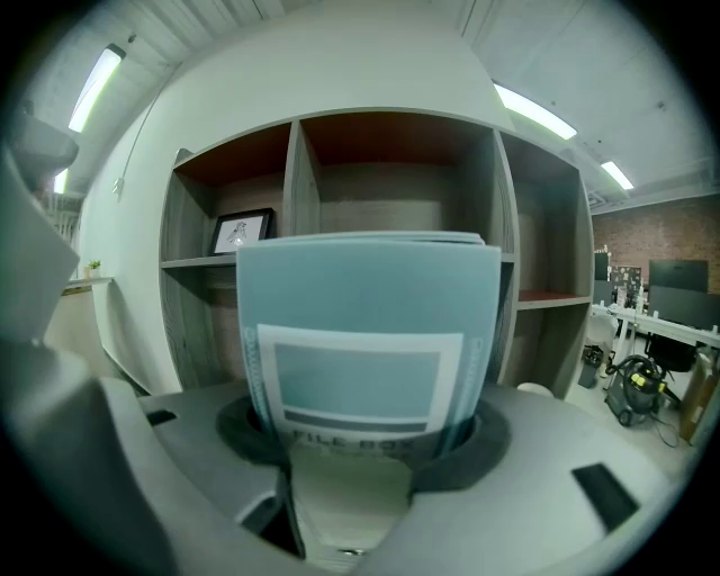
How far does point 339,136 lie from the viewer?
0.23 metres

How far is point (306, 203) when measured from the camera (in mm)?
247

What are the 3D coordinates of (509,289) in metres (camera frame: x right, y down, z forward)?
(0.205, 0.005, 0.190)

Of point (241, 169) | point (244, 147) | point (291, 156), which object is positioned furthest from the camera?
point (241, 169)

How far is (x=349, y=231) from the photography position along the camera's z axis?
321 mm

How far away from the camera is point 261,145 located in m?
0.22

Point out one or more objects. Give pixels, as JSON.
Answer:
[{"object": "file box", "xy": [367, 327]}]

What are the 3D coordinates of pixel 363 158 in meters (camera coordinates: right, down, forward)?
(0.008, -0.255, 0.290)

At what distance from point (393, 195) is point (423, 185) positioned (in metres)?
0.07

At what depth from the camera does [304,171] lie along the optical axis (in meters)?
0.23

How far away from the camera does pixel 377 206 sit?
31.4cm

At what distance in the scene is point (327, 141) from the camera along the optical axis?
0.23 metres

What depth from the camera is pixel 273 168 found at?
0.991 ft

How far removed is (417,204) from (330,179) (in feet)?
0.61

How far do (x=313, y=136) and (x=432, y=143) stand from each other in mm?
204

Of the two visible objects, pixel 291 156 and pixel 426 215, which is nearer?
pixel 291 156

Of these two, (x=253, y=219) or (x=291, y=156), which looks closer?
(x=291, y=156)

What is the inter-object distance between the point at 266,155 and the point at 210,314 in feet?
1.29
